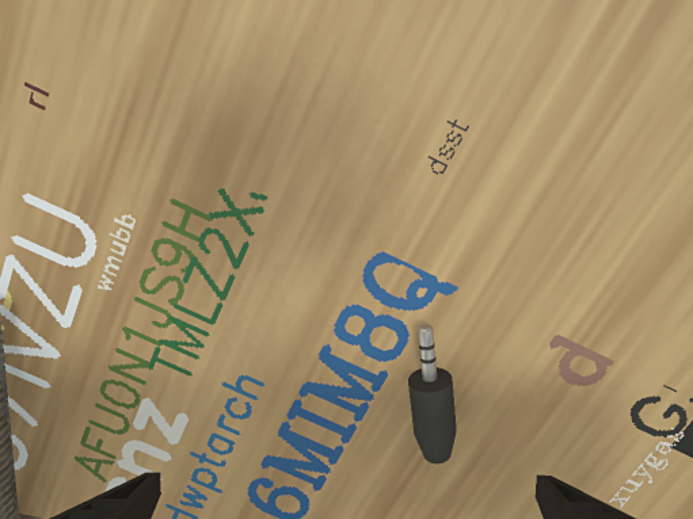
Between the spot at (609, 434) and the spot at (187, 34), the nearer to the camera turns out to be the spot at (187, 34).
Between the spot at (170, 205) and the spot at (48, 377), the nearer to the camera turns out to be the spot at (170, 205).
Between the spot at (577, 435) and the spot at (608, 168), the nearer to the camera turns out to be the spot at (608, 168).
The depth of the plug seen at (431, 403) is 138 mm.
